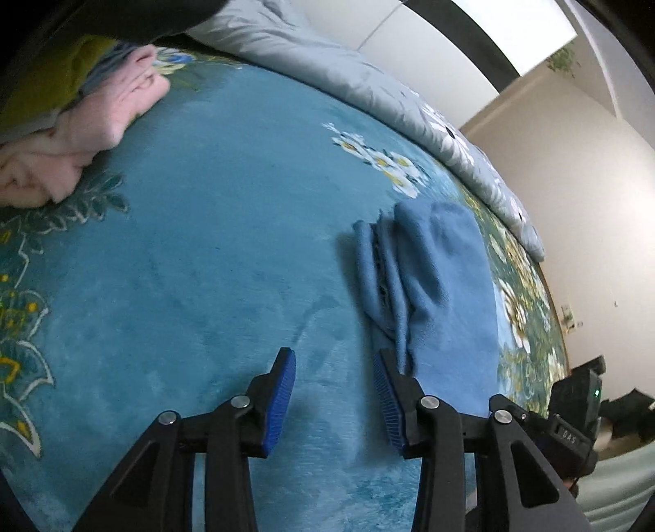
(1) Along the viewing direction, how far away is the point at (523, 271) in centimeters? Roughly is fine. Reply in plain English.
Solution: Its depth is about 65cm.
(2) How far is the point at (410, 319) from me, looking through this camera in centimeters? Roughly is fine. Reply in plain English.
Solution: The point at (410, 319) sits about 19cm away.
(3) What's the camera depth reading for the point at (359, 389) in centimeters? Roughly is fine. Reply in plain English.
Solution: It's 17cm away.
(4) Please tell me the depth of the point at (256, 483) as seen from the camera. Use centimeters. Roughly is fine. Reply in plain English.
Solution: The camera is 10cm from the point at (256, 483).
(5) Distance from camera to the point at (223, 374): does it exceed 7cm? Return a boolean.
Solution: True
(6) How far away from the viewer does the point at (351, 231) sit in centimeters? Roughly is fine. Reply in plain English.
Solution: Roughly 24cm from the viewpoint.
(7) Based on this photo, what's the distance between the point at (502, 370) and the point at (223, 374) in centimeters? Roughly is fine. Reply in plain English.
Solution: 37cm or so.
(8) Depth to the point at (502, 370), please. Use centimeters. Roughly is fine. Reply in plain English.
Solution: Estimated at 30cm.
